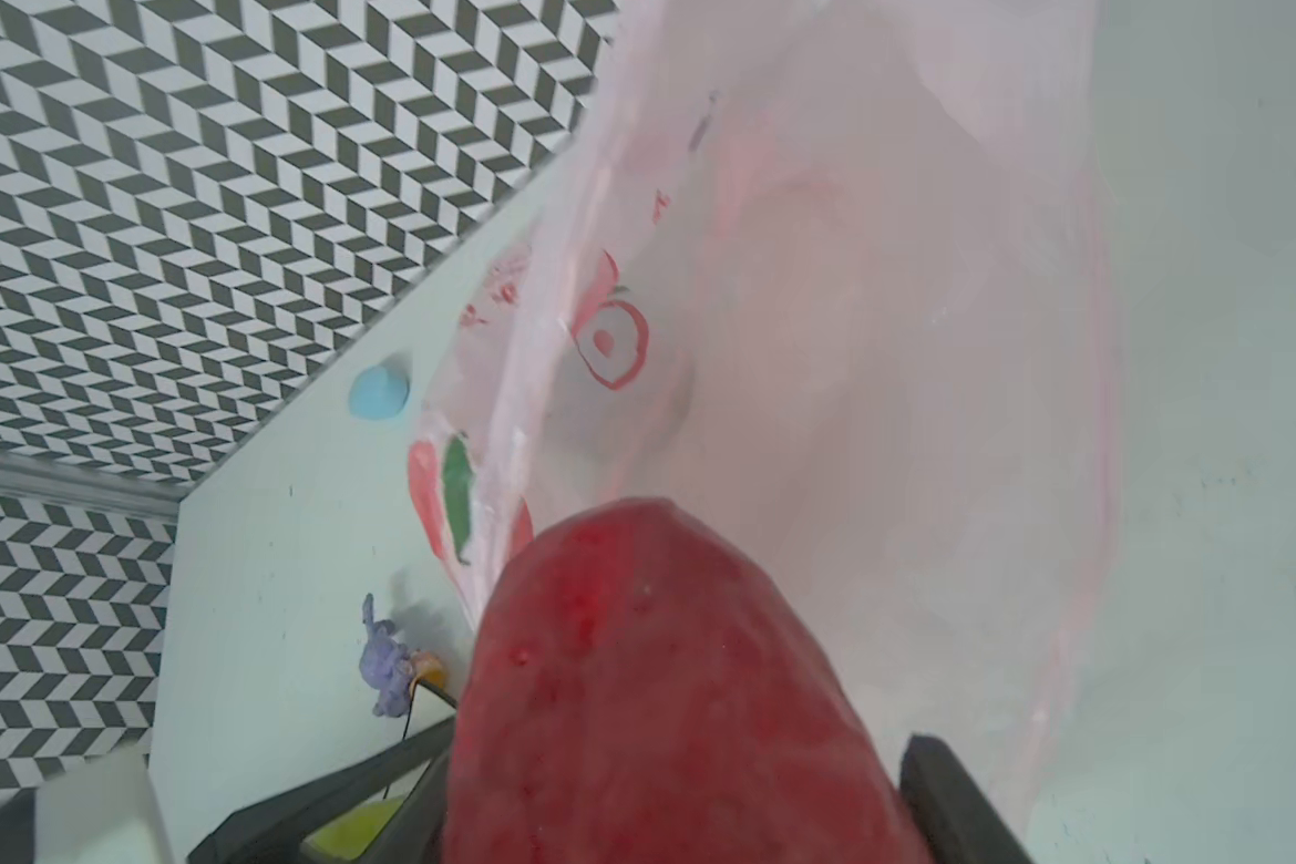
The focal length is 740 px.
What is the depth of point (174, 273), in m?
0.653
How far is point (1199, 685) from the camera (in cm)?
26.7
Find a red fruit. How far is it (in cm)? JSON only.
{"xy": [682, 847], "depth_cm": 6.6}
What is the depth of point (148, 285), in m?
0.655
